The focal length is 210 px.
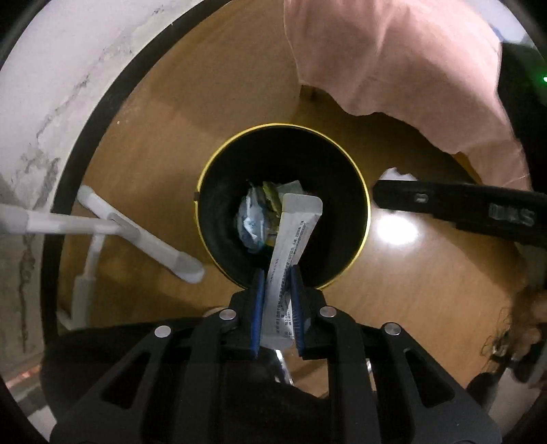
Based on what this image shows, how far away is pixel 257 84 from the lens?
0.566m

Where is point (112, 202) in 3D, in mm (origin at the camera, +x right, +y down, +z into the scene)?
(-513, -73, 524)

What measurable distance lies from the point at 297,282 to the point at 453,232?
0.804 m

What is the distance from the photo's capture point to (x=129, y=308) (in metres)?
0.516

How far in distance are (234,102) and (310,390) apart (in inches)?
37.21

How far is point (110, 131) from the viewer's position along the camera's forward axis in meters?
0.534

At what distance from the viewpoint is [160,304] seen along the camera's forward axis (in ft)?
1.720

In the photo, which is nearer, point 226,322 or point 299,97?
point 226,322

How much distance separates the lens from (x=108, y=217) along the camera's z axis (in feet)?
1.615

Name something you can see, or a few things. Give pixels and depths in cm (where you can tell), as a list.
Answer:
- white wall (63, 74)
- long silver sachet (290, 239): 11.3 cm
- pink bedspread (392, 58)

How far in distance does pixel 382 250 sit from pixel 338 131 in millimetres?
374

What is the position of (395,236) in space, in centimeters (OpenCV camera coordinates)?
(36.4, 3.4, 55.3)

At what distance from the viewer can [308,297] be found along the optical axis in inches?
3.56

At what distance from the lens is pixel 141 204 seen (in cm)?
53.1

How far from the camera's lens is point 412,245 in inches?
21.85

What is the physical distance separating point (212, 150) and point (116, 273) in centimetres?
49.2
